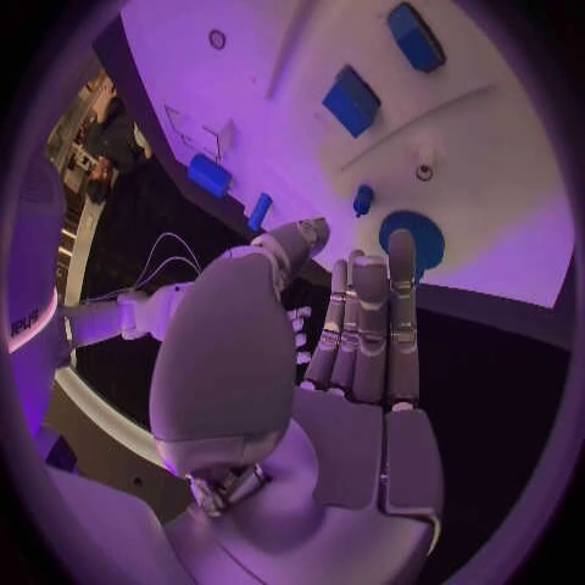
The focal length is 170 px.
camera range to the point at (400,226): 12 centimeters
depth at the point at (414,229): 11 centimeters
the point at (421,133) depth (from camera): 5 centimeters
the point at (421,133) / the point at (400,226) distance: 7 centimeters
